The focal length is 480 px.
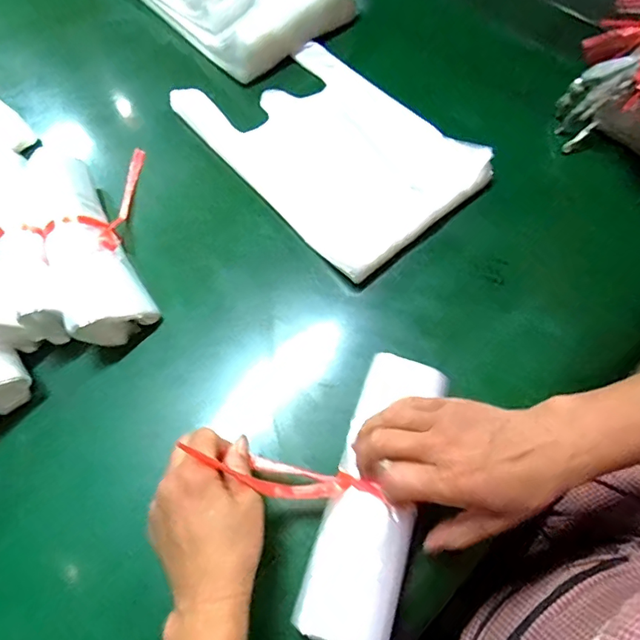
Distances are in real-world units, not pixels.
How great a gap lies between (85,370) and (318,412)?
219mm

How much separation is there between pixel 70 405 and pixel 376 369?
0.908ft

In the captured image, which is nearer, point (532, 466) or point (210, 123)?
point (532, 466)

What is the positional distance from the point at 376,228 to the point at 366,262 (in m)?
0.046

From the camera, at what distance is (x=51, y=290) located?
41.2 cm

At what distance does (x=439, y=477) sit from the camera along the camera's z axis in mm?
292

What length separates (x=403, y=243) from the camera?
453 mm

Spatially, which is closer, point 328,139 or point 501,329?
point 501,329

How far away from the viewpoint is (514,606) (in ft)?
1.284

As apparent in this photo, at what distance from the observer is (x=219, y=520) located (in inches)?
11.82

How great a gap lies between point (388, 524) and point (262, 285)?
24.1 cm

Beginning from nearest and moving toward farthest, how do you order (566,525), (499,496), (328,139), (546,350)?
(499,496)
(546,350)
(566,525)
(328,139)

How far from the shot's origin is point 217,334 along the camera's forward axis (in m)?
0.442

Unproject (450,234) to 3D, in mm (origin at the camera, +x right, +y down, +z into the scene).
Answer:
(128, -84, 470)

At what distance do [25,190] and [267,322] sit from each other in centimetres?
27.0

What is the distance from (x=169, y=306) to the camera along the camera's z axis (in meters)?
0.456

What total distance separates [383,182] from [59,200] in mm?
319

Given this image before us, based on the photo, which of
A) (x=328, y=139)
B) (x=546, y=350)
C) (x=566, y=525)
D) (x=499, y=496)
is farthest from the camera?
(x=328, y=139)

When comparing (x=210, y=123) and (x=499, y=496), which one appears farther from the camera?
(x=210, y=123)

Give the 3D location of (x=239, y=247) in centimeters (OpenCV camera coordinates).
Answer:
(-8.1, -7.3, 47.9)

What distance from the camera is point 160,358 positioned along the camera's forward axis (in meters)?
0.439

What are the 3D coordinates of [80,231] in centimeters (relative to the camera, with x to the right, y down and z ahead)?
(-22.0, -8.2, 44.0)

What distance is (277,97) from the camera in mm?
561
